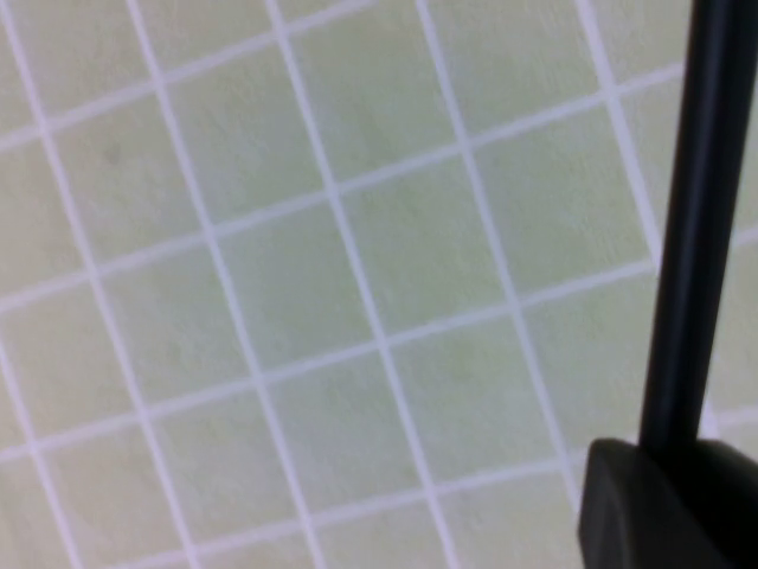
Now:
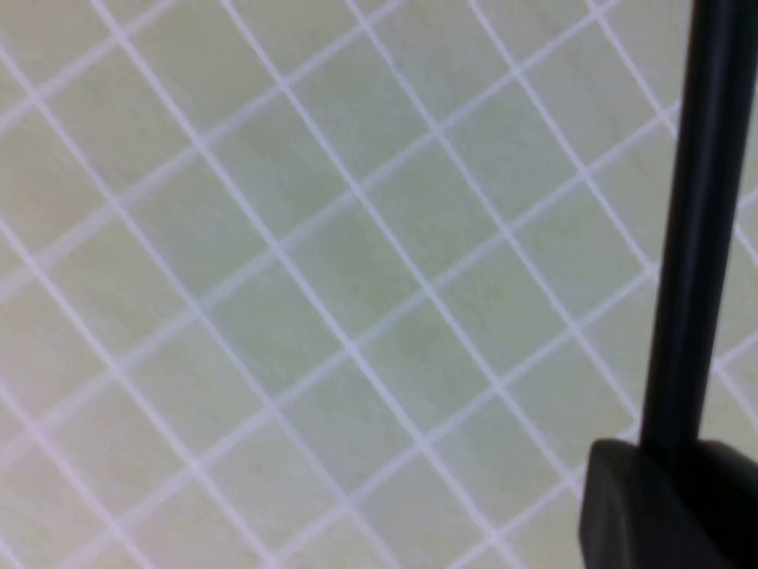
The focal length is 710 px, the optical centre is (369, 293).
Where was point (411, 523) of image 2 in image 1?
hidden
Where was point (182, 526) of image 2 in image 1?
[352, 420]
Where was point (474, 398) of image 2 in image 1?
out of view
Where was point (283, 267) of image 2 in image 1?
[603, 123]
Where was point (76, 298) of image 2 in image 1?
[315, 85]
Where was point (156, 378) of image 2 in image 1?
[380, 224]
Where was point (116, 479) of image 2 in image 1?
[292, 333]
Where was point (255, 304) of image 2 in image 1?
[543, 164]
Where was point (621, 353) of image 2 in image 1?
out of view
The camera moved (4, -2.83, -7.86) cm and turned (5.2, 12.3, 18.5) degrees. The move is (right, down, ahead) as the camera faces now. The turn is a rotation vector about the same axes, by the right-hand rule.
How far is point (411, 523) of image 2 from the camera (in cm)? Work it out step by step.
Same point in image 1: hidden, so can't triangulate
Depth by eye ≈ 29.5 cm
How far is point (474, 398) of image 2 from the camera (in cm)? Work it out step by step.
Same point in image 1: out of view, so can't triangulate
Depth by eye ≈ 29.5 cm
